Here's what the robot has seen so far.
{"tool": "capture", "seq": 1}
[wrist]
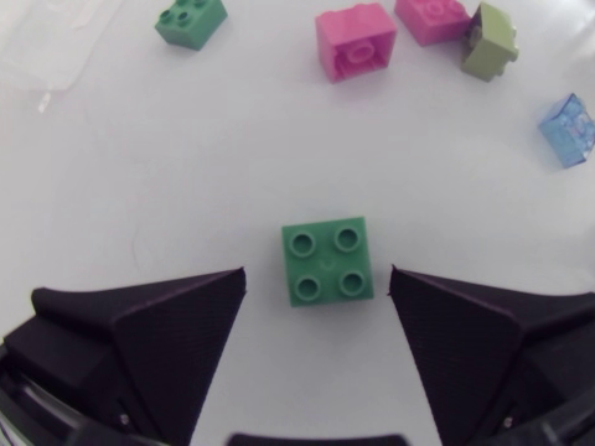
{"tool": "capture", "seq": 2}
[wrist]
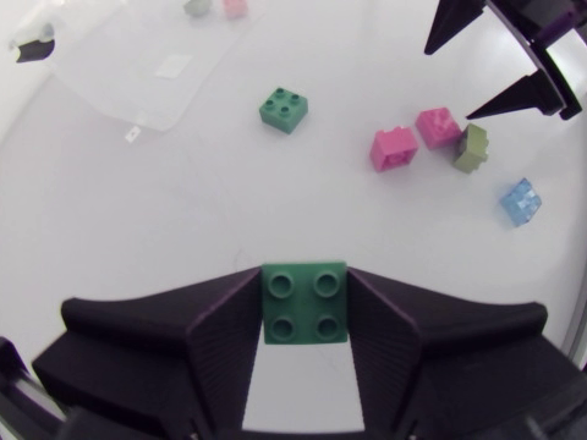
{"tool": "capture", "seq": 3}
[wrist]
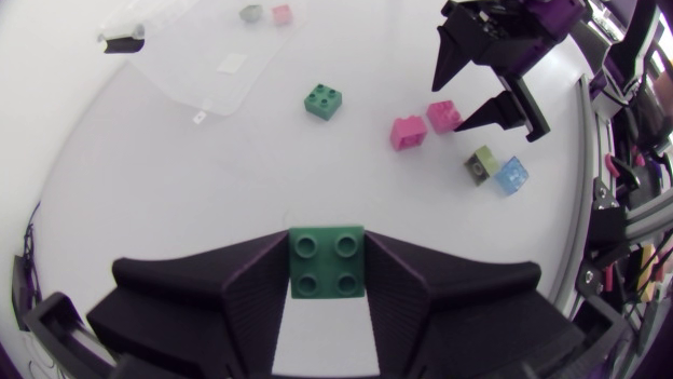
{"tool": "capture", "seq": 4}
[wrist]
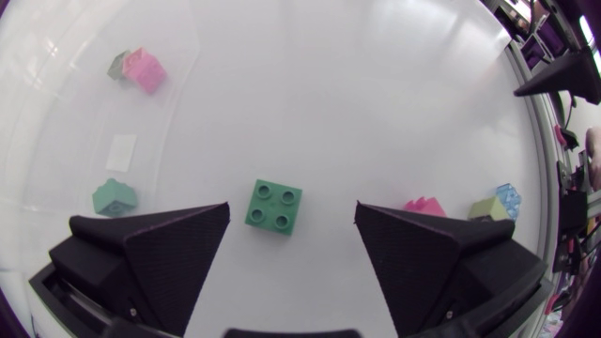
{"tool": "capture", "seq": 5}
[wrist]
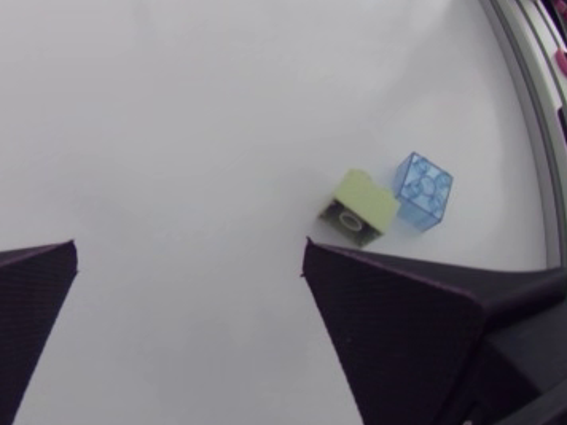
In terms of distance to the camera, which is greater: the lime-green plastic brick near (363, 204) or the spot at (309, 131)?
The spot at (309, 131) is farther.
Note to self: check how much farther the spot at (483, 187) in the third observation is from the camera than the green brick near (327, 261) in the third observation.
Roughly 14 cm.
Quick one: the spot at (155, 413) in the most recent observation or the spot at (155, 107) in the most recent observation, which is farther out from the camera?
Looks like the spot at (155, 107) in the most recent observation.
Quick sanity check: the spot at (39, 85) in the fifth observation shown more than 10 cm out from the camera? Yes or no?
yes
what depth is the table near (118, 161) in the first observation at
Roughly 14 cm from the viewpoint.
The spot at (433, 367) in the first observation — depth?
Roughly 7 cm from the viewpoint.
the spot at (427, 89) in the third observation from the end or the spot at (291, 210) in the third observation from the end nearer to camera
That would be the spot at (291, 210) in the third observation from the end.
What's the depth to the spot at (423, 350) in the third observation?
Looks like 4 cm.
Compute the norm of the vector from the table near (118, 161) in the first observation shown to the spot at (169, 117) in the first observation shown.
My estimate is 4 cm.
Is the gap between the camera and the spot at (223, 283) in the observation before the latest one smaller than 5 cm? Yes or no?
no
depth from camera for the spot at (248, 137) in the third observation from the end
27 cm from the camera.
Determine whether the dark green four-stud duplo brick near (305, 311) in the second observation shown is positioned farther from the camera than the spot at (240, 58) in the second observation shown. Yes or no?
no
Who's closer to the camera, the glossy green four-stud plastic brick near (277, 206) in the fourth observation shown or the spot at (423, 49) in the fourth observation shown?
The glossy green four-stud plastic brick near (277, 206) in the fourth observation shown is closer.
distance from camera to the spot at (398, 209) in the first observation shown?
12 cm or so.
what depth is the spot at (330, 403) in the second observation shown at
Estimated at 18 cm.
